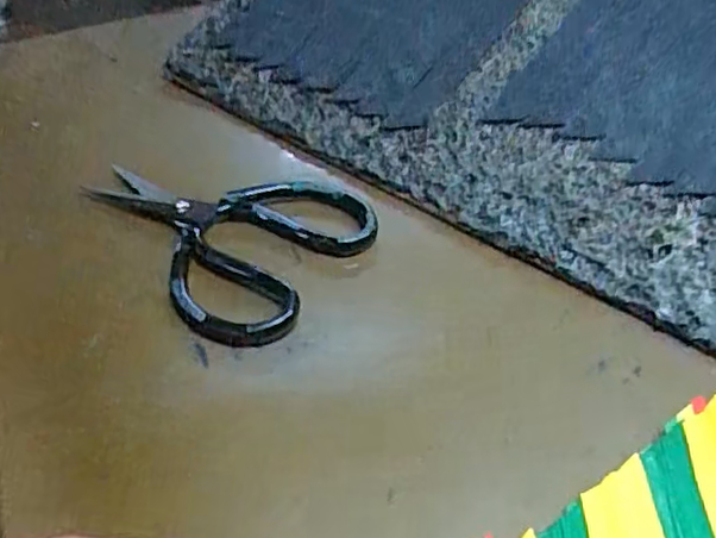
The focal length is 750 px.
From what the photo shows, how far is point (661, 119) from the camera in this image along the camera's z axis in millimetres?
450

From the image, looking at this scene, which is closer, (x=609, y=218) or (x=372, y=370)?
(x=372, y=370)

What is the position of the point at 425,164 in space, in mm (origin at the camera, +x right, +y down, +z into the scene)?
(43, -66, 477)

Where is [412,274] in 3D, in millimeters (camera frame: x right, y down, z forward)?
(31, 3, 423)

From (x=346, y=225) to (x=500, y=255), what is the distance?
3.67 inches

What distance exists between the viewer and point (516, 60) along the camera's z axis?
1.657 feet

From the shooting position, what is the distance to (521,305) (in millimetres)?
400

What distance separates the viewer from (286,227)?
0.453 meters

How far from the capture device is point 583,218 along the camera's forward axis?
0.428m

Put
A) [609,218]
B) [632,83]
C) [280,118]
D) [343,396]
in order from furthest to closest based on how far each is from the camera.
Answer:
[280,118]
[632,83]
[609,218]
[343,396]

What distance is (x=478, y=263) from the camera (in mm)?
428

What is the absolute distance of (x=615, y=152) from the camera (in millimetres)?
446

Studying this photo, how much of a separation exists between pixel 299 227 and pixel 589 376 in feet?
0.618

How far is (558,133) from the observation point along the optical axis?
0.461 meters

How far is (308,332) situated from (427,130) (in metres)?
0.173

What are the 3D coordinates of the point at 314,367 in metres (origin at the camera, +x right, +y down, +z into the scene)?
(-0.022, 0.049, 0.376)

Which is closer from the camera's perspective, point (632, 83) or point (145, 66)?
point (632, 83)

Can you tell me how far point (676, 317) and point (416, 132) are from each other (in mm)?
198

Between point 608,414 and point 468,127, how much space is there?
215mm

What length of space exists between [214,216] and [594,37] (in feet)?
0.900

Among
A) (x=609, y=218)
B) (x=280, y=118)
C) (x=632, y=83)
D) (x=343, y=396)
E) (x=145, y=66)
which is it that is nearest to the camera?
(x=343, y=396)

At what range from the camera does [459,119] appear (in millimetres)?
492

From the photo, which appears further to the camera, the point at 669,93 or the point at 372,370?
the point at 669,93
